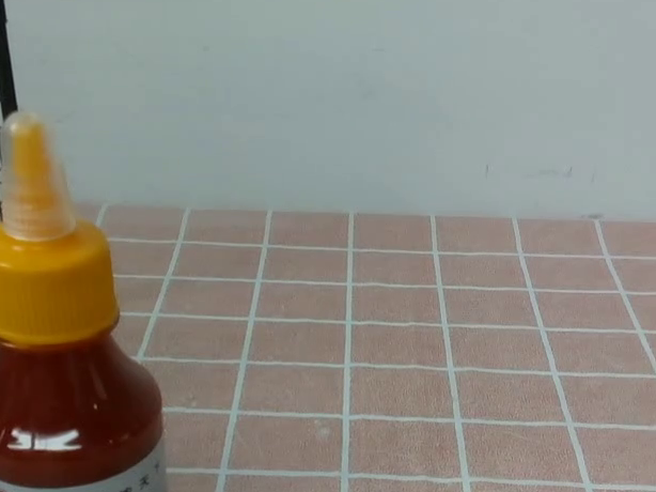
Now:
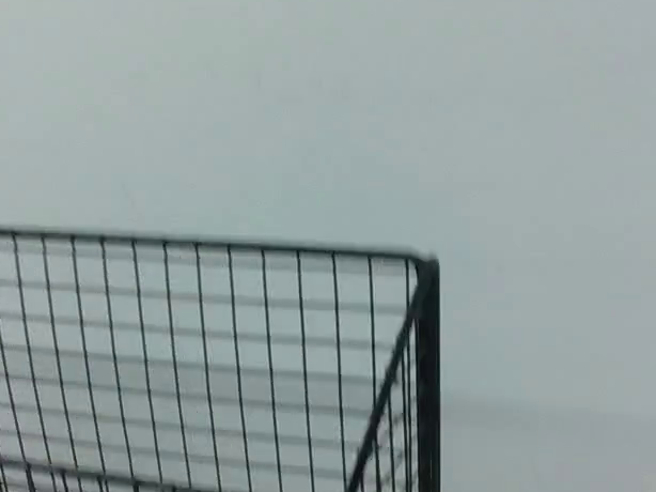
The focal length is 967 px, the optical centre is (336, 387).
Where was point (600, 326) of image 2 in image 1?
out of view
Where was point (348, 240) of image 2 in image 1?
out of view
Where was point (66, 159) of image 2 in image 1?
out of view
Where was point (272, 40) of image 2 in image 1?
out of view
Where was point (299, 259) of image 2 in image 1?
out of view
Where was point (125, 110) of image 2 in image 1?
out of view
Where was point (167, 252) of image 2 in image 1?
out of view
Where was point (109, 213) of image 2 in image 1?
out of view
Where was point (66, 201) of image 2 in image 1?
out of view
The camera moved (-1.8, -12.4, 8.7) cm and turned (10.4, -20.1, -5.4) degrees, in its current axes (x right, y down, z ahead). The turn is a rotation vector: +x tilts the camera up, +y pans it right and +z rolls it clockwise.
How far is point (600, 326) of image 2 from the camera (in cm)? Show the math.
Same point in image 1: out of view, so can't triangulate
Estimated depth ≈ 43.9 cm
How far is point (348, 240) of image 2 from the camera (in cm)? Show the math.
Same point in image 1: out of view, so can't triangulate
Estimated depth ≈ 45.9 cm
